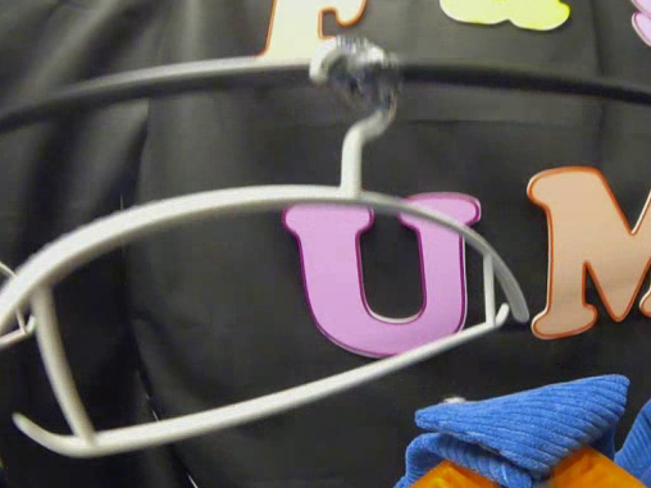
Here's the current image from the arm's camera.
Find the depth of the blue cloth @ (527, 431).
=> 3.7 in
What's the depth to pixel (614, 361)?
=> 19.8 in
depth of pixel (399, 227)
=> 23.6 in
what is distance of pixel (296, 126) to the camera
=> 24.9 in
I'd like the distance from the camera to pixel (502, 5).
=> 21.3 in
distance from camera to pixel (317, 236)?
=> 24.4 in
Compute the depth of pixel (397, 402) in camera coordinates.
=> 23.9 in
